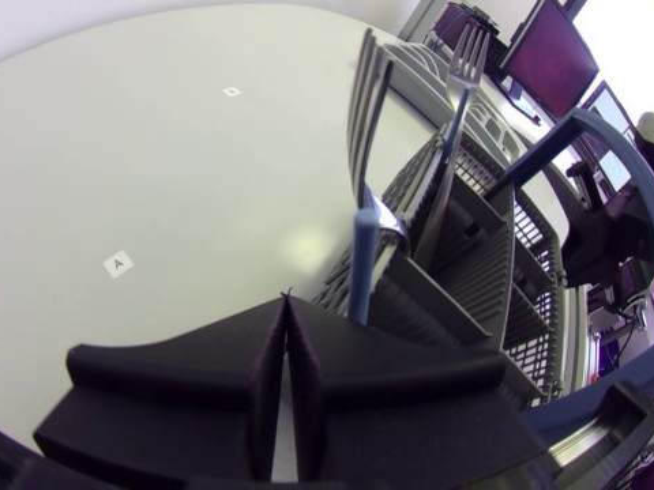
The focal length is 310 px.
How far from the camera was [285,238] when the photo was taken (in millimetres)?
245

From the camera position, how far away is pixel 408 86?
471 mm

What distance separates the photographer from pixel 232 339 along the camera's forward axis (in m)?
0.060

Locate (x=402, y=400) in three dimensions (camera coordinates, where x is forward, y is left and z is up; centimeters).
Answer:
(4.1, -1.2, -2.3)

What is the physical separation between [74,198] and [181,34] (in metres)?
0.313

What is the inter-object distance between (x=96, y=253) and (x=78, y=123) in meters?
0.143

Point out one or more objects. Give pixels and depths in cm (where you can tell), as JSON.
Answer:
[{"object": "basket", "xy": [483, 259]}, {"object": "fork", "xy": [463, 61]}, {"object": "small white label", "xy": [117, 263], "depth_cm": 17.3}]

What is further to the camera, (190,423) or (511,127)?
(511,127)

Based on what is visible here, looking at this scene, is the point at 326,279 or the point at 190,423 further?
the point at 326,279

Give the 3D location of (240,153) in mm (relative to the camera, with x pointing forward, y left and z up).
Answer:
(268, 79, 85)

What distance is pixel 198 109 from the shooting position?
0.272m

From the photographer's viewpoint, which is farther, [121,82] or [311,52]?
[311,52]

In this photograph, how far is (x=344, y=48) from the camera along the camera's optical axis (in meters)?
0.520

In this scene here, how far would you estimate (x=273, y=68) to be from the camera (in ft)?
1.209

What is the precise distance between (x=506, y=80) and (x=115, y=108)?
1.680 meters

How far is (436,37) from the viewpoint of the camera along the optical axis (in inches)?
44.88

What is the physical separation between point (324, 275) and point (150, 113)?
0.224 meters

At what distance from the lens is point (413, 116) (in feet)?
1.555
